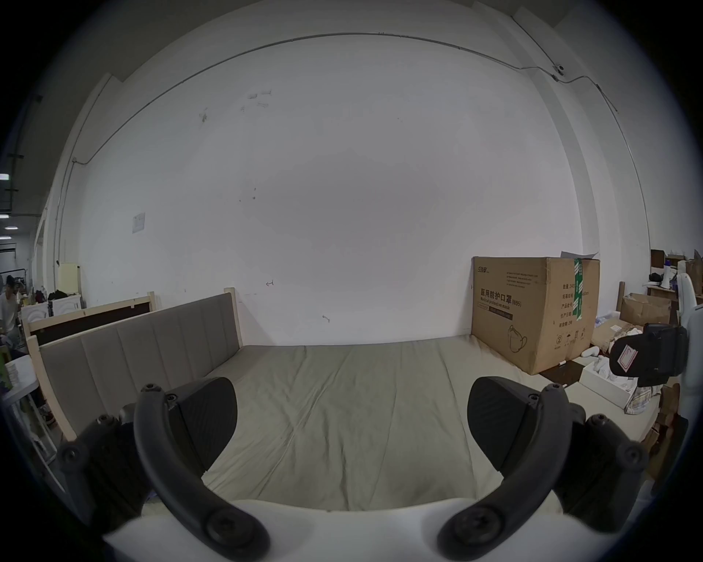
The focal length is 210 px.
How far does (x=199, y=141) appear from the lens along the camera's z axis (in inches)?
42.60

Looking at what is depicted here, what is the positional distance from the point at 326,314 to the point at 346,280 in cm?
23.0

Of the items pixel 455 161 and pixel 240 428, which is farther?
pixel 455 161

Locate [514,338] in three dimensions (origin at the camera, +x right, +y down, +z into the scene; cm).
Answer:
(76.6, 26.8, 76.5)

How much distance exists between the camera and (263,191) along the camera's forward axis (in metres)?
1.135

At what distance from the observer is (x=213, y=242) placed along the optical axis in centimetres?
116.2

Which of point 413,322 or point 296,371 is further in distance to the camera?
point 413,322

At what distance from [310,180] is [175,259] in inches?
44.89

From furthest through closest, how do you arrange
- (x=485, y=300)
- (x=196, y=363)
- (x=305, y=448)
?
(x=485, y=300)
(x=196, y=363)
(x=305, y=448)

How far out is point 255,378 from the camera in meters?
0.804

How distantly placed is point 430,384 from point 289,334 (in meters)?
0.853

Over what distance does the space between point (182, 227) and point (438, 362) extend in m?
1.829

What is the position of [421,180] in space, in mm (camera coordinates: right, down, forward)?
(426, -617, 1127)

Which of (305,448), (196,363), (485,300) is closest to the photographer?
(305,448)

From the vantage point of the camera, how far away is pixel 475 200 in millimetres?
1127

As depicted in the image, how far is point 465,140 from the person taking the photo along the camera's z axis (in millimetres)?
1086

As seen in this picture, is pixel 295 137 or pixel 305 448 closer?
pixel 305 448

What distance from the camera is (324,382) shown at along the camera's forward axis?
2.592 feet

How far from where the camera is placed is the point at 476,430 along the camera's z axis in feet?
0.224

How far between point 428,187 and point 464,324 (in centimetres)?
89.1

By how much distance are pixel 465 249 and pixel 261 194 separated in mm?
1311

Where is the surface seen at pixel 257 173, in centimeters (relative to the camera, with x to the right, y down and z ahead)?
(-59.9, -68.7, 112.4)

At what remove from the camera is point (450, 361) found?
879 millimetres
